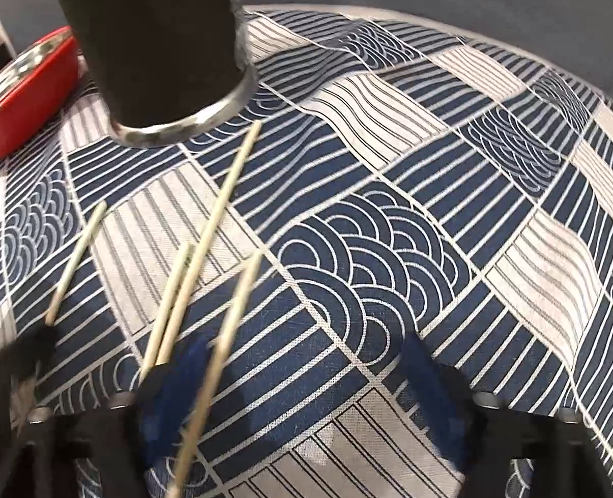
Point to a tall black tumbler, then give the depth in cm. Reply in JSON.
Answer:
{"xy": [149, 21], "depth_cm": 10.9}

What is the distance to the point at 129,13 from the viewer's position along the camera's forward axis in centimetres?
10.1

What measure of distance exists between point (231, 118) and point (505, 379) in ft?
0.690

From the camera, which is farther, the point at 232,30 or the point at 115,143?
the point at 115,143

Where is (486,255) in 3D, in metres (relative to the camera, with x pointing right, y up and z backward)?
(0.091, -0.003, -0.140)

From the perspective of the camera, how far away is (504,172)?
0.545ft

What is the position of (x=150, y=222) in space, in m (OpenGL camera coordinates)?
(-0.080, 0.014, -0.147)

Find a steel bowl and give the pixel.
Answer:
[22, 87]

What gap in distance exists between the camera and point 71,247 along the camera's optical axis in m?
0.141

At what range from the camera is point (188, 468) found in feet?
0.316

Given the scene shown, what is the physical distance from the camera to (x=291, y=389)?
0.371ft

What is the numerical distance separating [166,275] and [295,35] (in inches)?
9.46

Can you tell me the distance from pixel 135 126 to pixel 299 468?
207 millimetres

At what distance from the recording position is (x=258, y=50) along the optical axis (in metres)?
0.226

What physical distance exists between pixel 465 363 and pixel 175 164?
181mm

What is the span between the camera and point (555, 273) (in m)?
0.134

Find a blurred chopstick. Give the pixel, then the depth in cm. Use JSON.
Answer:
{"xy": [226, 342], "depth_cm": 12.1}

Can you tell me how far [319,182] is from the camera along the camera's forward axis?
0.158m

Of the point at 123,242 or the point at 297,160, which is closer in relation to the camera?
the point at 123,242
